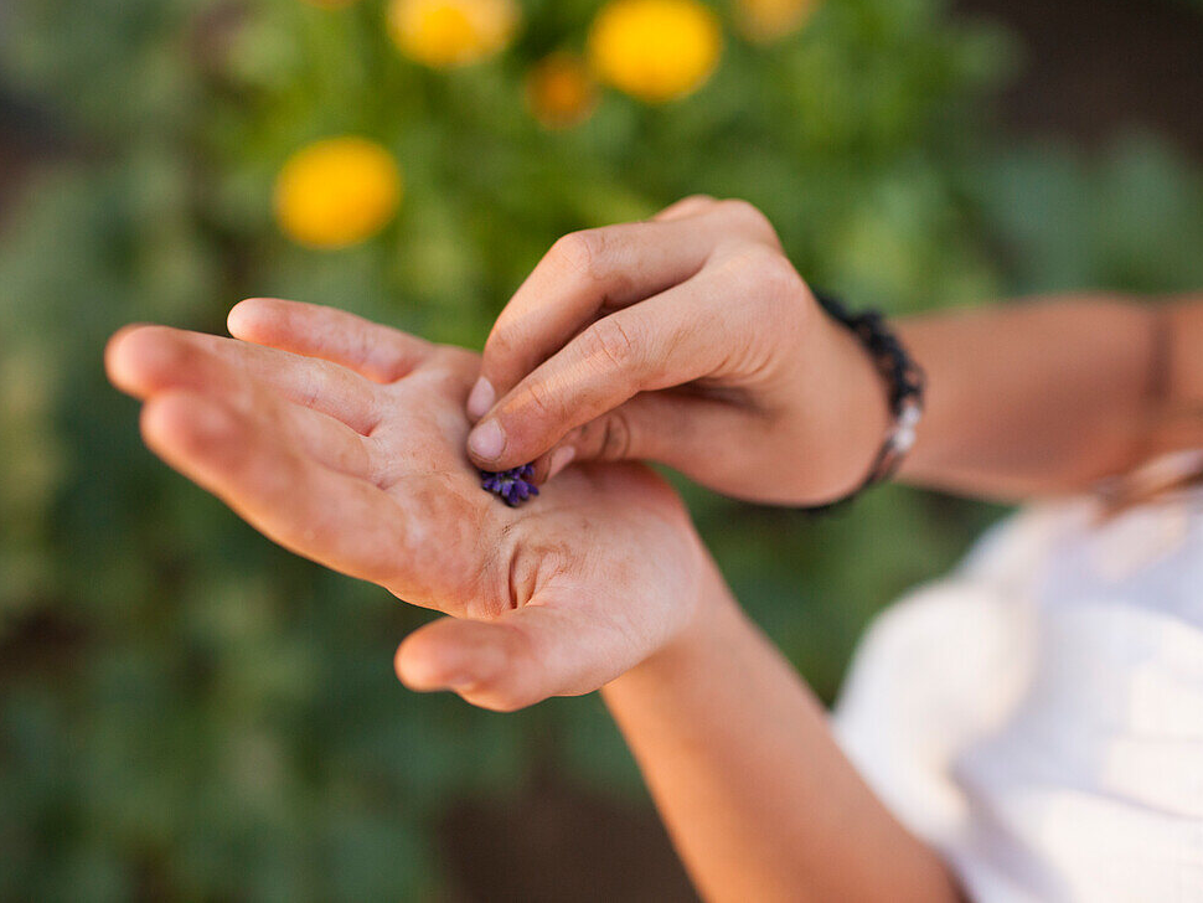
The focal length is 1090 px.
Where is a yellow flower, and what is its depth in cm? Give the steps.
Pixel: (336, 192)
Opposite edges: (277, 216), (396, 169)
Size in the image = sqrt((396 - 277)^2 + (216 - 169)^2) = 128 px
True size: about 5.5 cm
Depth = focal length * true size / size in the image = 1090 * 5.5 / 128 = 46.8 cm
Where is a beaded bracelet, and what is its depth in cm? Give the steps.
Pixel: (898, 388)
Opposite edges: (873, 309), (889, 476)
Size in the image = sqrt((889 - 873)^2 + (476 - 309)^2) = 168 px
True size: about 5.3 cm
Depth = focal length * true size / size in the image = 1090 * 5.3 / 168 = 34.4 cm
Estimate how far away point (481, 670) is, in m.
0.207
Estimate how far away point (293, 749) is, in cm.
57.8
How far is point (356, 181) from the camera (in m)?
0.466
